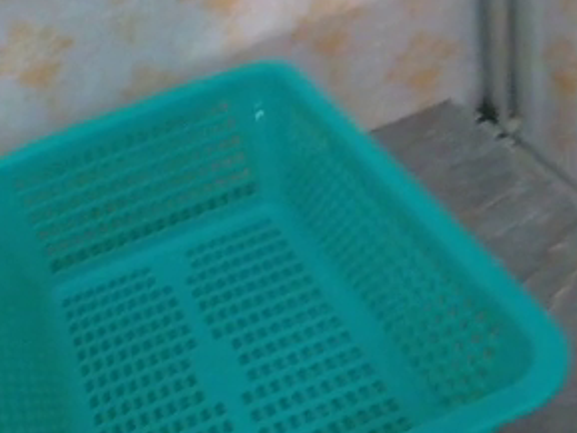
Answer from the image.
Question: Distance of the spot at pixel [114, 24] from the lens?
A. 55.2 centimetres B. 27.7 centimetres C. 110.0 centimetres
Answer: A.

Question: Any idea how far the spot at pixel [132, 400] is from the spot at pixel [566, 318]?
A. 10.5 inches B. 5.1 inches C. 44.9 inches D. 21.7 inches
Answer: A.

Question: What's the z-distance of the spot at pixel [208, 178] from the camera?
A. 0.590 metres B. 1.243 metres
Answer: A.

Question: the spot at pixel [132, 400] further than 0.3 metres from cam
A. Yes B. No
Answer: A.

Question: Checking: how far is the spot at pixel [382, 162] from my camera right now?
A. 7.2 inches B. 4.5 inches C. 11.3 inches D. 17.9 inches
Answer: D.

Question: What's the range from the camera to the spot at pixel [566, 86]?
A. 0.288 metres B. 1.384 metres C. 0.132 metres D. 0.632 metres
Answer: D.

